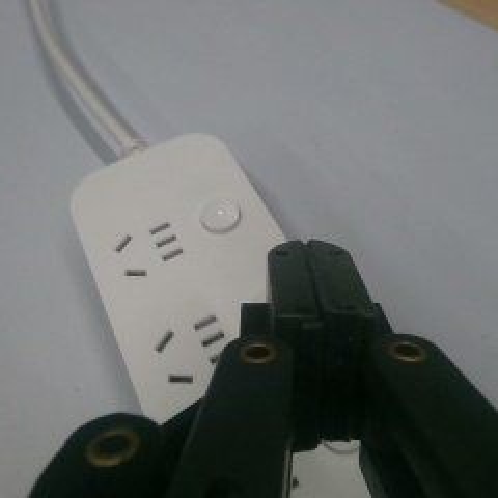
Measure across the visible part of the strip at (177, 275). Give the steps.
Real size ≈ 6.7 cm
Opposite edges: (104, 302), (286, 236)
Size in pixels = √((286 − 104)² + (302 − 236)²) = 194 px
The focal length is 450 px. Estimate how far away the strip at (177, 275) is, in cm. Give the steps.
Distance = focal length × real size / size in pixels = 450 × 6.7 / 194 = 15.5 cm
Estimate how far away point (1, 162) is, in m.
0.23
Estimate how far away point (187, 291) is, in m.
0.15
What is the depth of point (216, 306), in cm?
15.1
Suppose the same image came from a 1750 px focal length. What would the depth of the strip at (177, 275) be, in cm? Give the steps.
Distance = focal length × real size / size in pixels = 1750 × 6.7 / 194 = 60.4 cm
